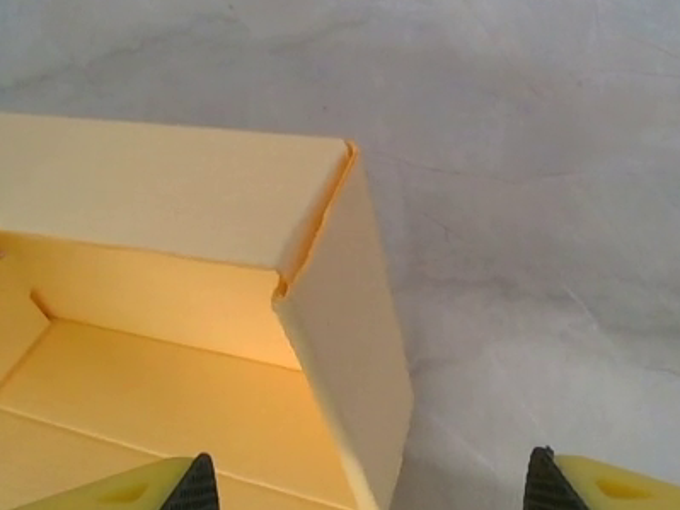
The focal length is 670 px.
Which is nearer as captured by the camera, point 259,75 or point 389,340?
point 389,340

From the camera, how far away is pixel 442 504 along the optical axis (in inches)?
8.37

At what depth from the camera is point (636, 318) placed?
0.702ft

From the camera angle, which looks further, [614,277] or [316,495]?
[614,277]

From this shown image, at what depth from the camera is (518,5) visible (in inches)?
10.04

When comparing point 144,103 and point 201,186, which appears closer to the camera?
point 201,186

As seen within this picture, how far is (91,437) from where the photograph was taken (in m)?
0.223

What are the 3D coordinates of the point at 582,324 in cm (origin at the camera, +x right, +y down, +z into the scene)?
(7.9, 2.3, 21.8)

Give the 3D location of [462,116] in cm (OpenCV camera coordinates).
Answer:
(4.6, -5.2, 24.8)

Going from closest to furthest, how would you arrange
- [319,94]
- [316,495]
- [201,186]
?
1. [201,186]
2. [316,495]
3. [319,94]

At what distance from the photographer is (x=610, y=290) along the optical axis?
21.8 cm

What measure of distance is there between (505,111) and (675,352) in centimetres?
10.2

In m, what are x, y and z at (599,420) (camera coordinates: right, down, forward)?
(0.081, 0.052, 0.208)

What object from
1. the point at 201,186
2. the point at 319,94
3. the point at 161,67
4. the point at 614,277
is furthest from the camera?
the point at 161,67

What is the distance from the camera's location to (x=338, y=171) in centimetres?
13.6

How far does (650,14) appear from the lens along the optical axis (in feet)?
0.792

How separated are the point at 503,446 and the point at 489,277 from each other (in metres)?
0.056

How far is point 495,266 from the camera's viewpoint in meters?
0.229

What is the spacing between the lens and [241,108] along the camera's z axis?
0.271 metres

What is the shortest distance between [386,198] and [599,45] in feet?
0.320

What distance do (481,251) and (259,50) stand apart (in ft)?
0.412

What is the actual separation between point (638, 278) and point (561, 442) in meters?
0.059

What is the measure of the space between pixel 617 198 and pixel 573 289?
0.117 ft
